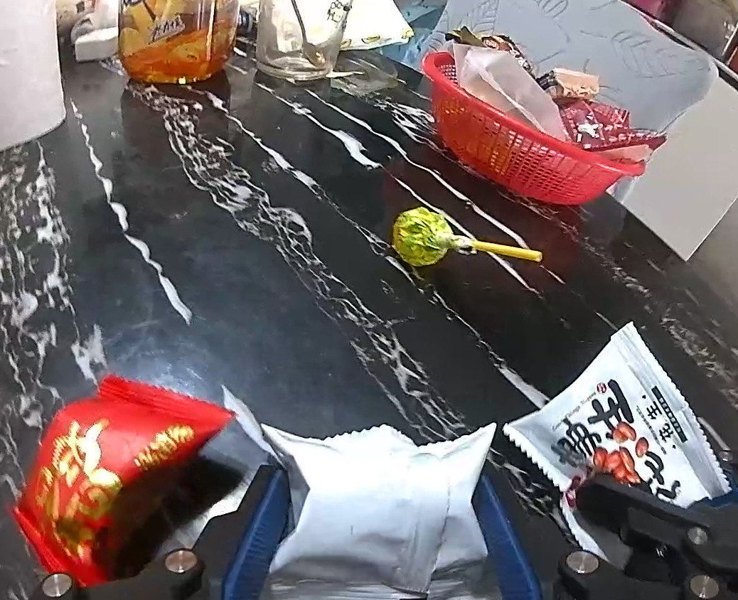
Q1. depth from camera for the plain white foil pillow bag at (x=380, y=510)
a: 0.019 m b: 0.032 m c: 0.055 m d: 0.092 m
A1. d: 0.092 m

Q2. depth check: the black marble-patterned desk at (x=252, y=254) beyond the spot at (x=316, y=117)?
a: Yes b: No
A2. b: No

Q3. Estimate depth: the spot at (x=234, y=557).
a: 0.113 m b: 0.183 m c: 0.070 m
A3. c: 0.070 m

